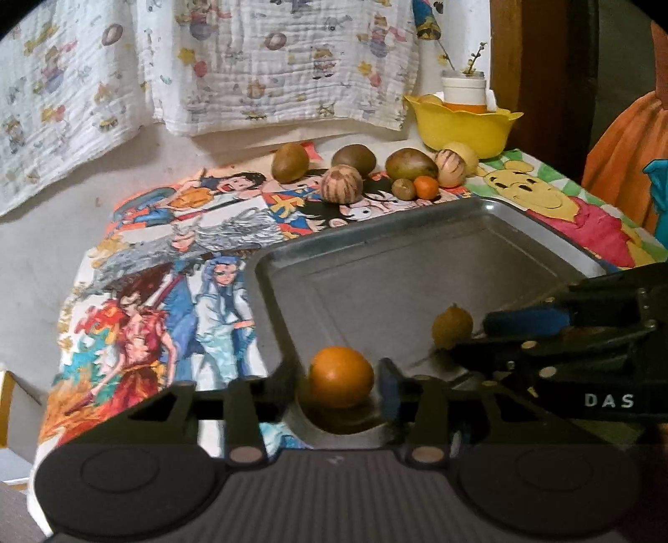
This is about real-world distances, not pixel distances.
spatial distance the spot at <269, 145> to the spot at <530, 106> ... 21.3 inches
depth reading for the spot at <358, 527> ... 1.5 inches
direct distance the spot at <335, 234>–the spot at <541, 342> ... 8.3 inches
